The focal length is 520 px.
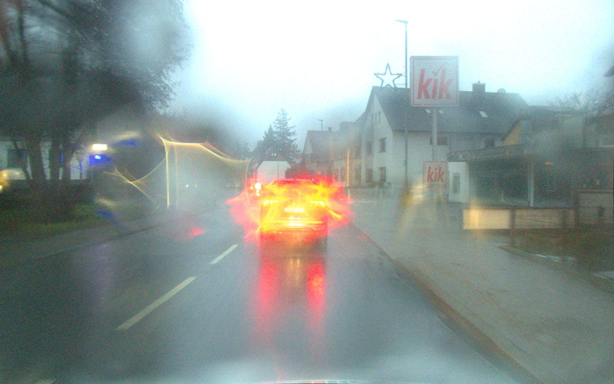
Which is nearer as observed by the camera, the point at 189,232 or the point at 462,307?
the point at 462,307

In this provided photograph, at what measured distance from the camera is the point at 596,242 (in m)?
8.96

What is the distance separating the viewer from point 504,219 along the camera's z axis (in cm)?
1566

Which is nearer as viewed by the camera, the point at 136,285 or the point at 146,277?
the point at 136,285

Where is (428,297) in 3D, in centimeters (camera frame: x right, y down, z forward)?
(163, 145, 725)

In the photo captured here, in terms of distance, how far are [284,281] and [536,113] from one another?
107ft

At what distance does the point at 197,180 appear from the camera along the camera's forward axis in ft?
203

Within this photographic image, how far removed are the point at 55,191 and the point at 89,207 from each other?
378cm

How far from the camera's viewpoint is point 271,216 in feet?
42.0

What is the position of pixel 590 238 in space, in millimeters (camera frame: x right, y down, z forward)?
(4915, 829, 9102)

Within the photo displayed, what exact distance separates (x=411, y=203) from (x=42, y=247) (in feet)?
47.1

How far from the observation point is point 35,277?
2170 cm

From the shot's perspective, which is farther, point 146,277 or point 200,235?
point 200,235

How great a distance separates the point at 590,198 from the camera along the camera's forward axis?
53.4 ft

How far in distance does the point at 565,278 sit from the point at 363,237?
756cm

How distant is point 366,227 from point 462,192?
23059 millimetres

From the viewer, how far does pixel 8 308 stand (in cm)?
651

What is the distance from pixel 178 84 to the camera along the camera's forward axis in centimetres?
2557

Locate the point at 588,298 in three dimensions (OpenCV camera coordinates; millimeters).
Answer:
(3432, 1295, 6409)

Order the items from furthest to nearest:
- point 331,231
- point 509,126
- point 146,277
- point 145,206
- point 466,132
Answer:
1. point 466,132
2. point 509,126
3. point 145,206
4. point 331,231
5. point 146,277

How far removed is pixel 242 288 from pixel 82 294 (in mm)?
2214

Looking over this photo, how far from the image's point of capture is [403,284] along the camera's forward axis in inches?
315

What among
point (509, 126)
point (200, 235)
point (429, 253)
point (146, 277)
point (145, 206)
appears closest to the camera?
point (146, 277)
